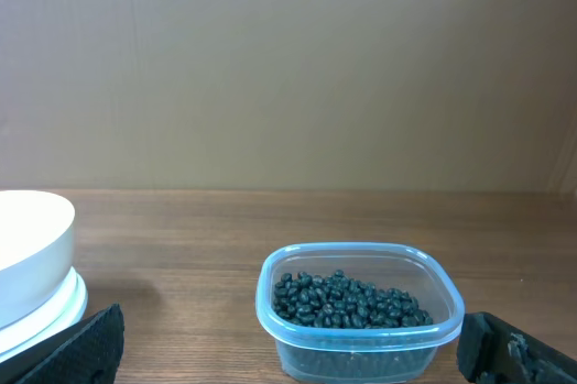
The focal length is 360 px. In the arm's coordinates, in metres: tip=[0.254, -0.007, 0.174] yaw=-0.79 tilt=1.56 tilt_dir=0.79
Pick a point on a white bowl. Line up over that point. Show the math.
White bowl: pixel (10, 226)
Going straight down, the gripper lands: below the image
Offset right in the image ≈ -0.295 m
Offset up in the image ≈ 0.242 m
Image right, in the arm's axes = (cos(yaw), sin(yaw)) = (cos(-0.79), sin(-0.79)) = (0.704, -0.710)
Image up, in the arm's axes = (-sin(yaw), cos(yaw)) = (0.710, 0.704)
Move = offset right × image right + offset up × image up = -0.295 × (0.704, -0.710) + 0.242 × (0.710, 0.704) = (-0.036, 0.380) m
New position = tip + move = (0.254, -0.007) + (-0.036, 0.380) = (0.218, 0.373) m
Distance to move = √((-0.036)² + 0.380²) = 0.382 m
Lined up to begin with (within 0.02 m)? 0.382 ≥ 0.02, so no
